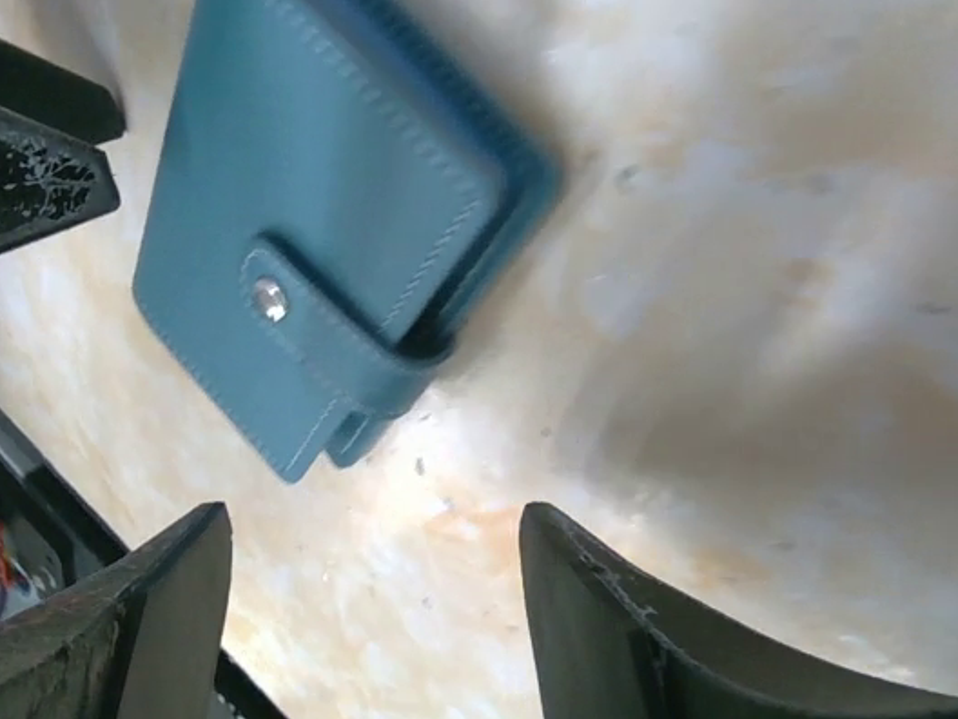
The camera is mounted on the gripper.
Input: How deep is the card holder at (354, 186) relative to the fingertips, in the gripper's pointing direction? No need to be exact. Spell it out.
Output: four centimetres
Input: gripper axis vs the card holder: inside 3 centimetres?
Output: no
